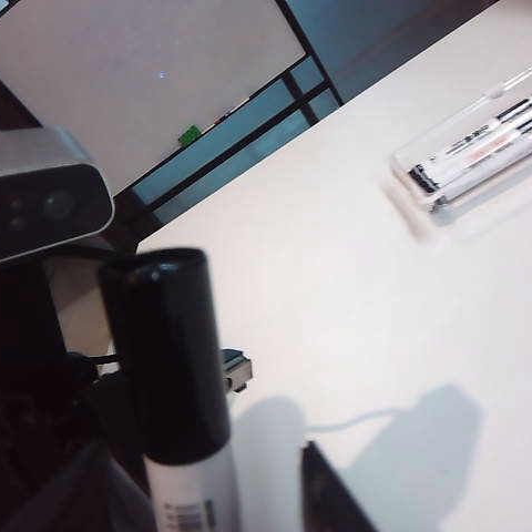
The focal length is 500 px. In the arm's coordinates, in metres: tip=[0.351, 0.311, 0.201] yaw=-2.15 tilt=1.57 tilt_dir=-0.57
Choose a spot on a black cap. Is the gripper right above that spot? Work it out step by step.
Black cap: pixel (174, 412)
Spot straight below the gripper: below the picture
Gap right in the picture ≈ 0.008 m
Gap up in the picture ≈ -0.008 m, ignoring height (the point only appears above the landing spot because of the viewpoint)
Picture right, in the arm's axes = (cos(yaw), sin(yaw)) = (cos(-2.15), sin(-2.15)) = (-0.547, -0.837)
Picture up, in the arm's axes = (-sin(yaw), cos(yaw)) = (0.837, -0.547)
Move = gap right · picture right + gap up · picture up = 0.008 · (-0.547, -0.837) + (-0.008) · (0.837, -0.547) = (-0.011, -0.002) m
New position = tip + move = (0.351, 0.311) + (-0.011, -0.002) = (0.340, 0.309) m
Length of the move = √((-0.011)² + (-0.002)²) = 0.011 m
Lined up (within 0.02 m)? 0.011 < 0.02, so yes
